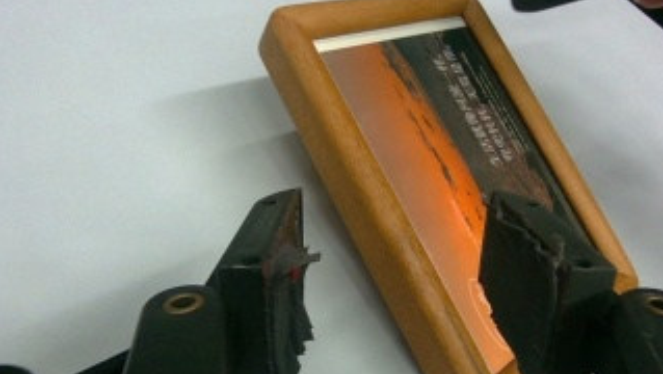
Operator: How much distance separates the camera from the spot at 420,179?
1: 9.2 cm 2: 17.5 cm
Robot: 2
Operator: How much distance separates the camera from the spot at 404,352?
1: 25.7 cm 2: 17.2 cm
Robot: 2
Operator: How much distance separates the camera from the spot at 470,260?
1: 6.0 cm 2: 10.1 cm 3: 16.9 cm
Robot: 3
Operator: How much distance separates the camera from the spot at 599,242?
1: 75.9 cm 2: 31.3 cm 3: 48.7 cm 4: 20.1 cm
Robot: 4
Operator: How much distance separates the camera from the spot at 46,358?
1: 67.5 cm 2: 40.0 cm 3: 14.0 cm 4: 23.7 cm
Robot: 3
Operator: How much distance separates the camera from the spot at 3,235?
1: 28.4 cm 2: 15.9 cm 3: 50.8 cm
Robot: 2
Operator: Between the spot at 410,208 and the spot at 420,179, how far is it?
Robot: 1.5 cm.
